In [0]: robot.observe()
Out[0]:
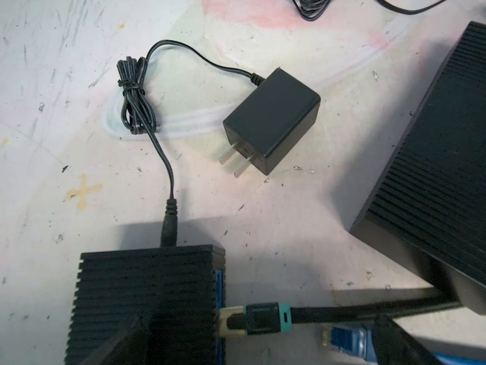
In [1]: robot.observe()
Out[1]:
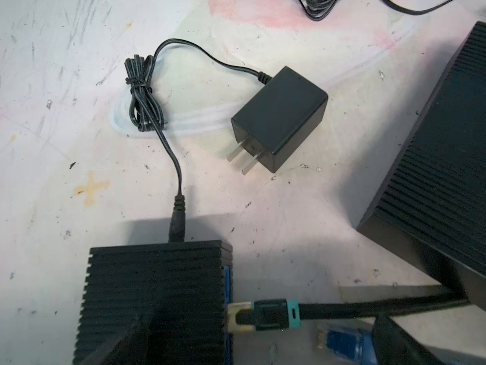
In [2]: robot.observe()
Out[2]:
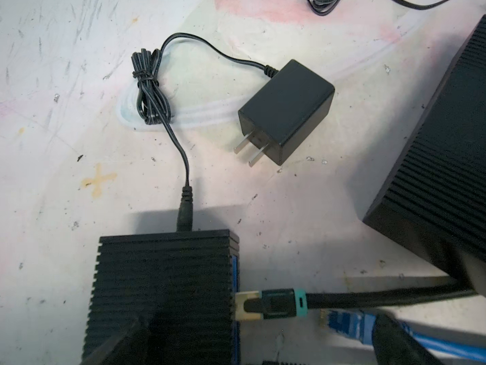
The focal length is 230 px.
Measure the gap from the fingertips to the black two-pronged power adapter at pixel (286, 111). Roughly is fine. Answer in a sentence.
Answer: The black two-pronged power adapter at pixel (286, 111) lies roughly 10cm from the fingertips.
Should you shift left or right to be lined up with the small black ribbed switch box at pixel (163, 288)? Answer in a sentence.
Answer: The small black ribbed switch box at pixel (163, 288) lies to the gripper's left.
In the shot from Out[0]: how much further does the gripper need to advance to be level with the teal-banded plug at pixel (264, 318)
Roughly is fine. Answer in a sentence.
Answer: Moving straight along its axis, the tool tip reaches the level of the teal-banded plug at pixel (264, 318) after 1cm.
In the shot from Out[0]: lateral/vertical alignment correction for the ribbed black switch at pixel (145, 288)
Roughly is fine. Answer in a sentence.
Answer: Centering the claw on the ribbed black switch at pixel (145, 288) means moving it 5cm left and 0cm up.
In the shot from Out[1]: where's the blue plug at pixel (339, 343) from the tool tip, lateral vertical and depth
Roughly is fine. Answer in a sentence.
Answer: The hand-frame displacement from the fingertips to the blue plug at pixel (339, 343) is 4cm right, 2cm down and 1cm forward.
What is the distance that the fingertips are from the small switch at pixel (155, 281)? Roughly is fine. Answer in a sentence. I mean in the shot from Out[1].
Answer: The small switch at pixel (155, 281) lies roughly 5cm from the fingertips.
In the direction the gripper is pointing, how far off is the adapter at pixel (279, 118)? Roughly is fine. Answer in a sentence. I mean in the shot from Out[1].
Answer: Only counting the approach direction, the adapter at pixel (279, 118) is forward of the fingertip plane by 7cm.
